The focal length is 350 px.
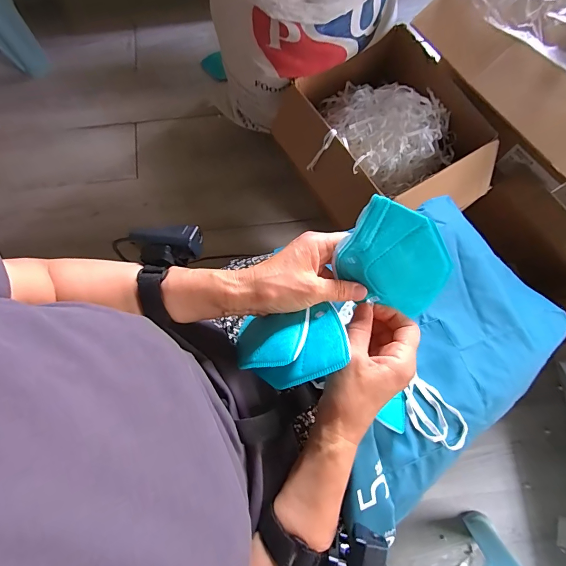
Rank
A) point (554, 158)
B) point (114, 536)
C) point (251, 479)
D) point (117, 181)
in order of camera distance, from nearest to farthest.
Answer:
point (114, 536) < point (251, 479) < point (554, 158) < point (117, 181)

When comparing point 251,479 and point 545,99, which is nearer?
point 251,479

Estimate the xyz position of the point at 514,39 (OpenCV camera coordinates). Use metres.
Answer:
(0.368, -0.388, 0.557)

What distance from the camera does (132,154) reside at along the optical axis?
1.08m

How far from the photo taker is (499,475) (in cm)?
87.4

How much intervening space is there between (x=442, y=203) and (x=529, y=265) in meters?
0.44

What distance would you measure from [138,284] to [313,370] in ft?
0.59

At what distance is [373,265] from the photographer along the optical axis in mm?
324

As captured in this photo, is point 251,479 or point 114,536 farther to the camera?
point 251,479

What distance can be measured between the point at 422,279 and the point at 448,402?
0.635ft

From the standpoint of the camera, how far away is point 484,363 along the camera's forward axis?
46.6 centimetres

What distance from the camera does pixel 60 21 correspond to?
1.12 m

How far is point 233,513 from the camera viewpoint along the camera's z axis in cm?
22.4

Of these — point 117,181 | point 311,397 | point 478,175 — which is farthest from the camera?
point 117,181

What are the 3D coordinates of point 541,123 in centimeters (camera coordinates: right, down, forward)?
(41.8, -25.9, 56.6)

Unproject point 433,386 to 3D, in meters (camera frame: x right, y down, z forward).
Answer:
(0.191, 0.131, 0.444)

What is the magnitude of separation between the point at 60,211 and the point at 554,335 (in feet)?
4.05

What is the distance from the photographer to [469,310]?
19.41 inches

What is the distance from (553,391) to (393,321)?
0.82 m

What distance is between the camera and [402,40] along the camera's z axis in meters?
0.76

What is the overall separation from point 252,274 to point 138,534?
0.673ft

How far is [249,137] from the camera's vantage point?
107.7 cm

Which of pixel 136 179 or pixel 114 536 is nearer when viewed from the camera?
pixel 114 536
